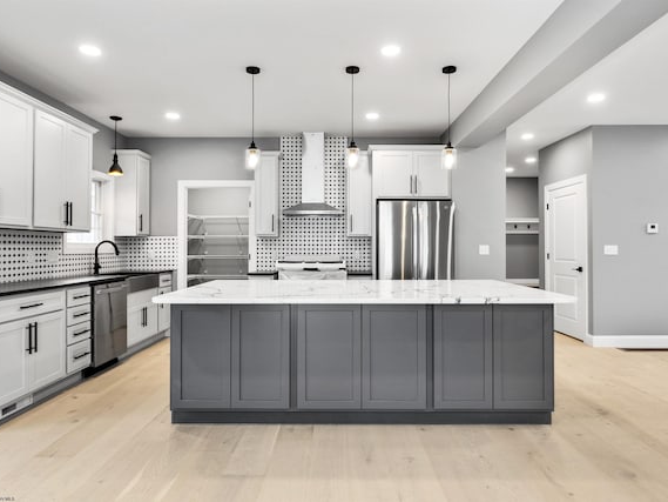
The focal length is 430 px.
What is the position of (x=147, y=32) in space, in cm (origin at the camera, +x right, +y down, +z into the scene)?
(-128, -149, 297)

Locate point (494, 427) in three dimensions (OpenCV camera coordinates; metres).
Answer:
(1.04, 1.13, 2.76)

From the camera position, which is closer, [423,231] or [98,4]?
[98,4]

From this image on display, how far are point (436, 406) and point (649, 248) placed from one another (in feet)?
13.1

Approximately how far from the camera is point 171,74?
370 cm

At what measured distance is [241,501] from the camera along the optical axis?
195 centimetres

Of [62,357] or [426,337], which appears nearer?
[426,337]

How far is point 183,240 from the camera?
5701 millimetres

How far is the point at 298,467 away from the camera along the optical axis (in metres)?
2.25

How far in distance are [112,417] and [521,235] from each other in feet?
27.4

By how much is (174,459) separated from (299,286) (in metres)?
1.40

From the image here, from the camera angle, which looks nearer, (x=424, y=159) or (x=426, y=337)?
(x=426, y=337)

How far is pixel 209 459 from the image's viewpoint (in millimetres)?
2355

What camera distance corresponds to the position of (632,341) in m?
5.08

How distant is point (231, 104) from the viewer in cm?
442

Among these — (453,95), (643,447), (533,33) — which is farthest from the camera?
(453,95)

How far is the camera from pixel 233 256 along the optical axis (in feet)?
23.3

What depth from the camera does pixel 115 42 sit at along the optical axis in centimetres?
313

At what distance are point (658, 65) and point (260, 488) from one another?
4.23 meters

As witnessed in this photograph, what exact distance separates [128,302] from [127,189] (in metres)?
1.63

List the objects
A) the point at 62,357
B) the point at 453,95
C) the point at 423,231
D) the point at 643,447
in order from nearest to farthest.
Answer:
the point at 643,447 < the point at 62,357 < the point at 453,95 < the point at 423,231

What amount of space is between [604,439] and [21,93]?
4.72 meters

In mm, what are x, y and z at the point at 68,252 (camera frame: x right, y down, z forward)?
(-2737, 12, 4492)
